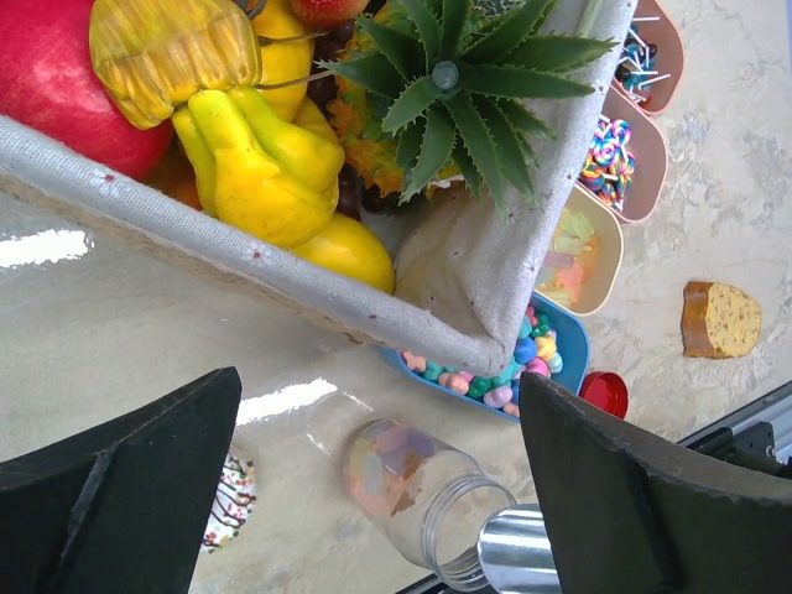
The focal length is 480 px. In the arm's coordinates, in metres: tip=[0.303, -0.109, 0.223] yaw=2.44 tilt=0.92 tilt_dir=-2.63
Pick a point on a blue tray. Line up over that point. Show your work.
Blue tray: pixel (573, 339)
Where the gripper would land: (263, 335)
Error right in the picture ≈ 0.263 m
Error up in the picture ≈ -0.009 m
Picture right, in the arm's axes = (cos(yaw), sin(yaw)) = (cos(2.44), sin(2.44)) = (-0.764, 0.645)
Picture up, in the arm's axes = (-sin(yaw), cos(yaw)) = (-0.645, -0.764)
Move = error right × picture right + error up × picture up = 0.263 × (-0.764, 0.645) + (-0.009) × (-0.645, -0.764) = (-0.195, 0.177) m
Target = tip + move = (0.303, -0.109) + (-0.195, 0.177) = (0.108, 0.068) m
Distance to move = √((-0.195)² + 0.177²) = 0.263 m
Lined up before moving (within 0.02 m)? 0.263 ≥ 0.02, so no
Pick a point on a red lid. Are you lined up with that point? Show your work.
Red lid: pixel (603, 390)
Where the gripper would land: (263, 335)
Error right in the picture ≈ 0.337 m
Error up in the picture ≈ -0.065 m
Picture right, in the arm's axes = (cos(yaw), sin(yaw)) = (cos(2.44), sin(2.44)) = (-0.764, 0.645)
Picture up, in the arm's axes = (-sin(yaw), cos(yaw)) = (-0.645, -0.764)
Move = error right × picture right + error up × picture up = 0.337 × (-0.764, 0.645) + (-0.065) × (-0.645, -0.764) = (-0.216, 0.267) m
Target = tip + move = (0.303, -0.109) + (-0.216, 0.267) = (0.087, 0.158) m
Distance to move = √((-0.216)² + 0.267²) = 0.343 m
Lined up (within 0.02 m)? 0.343 ≥ 0.02, so no
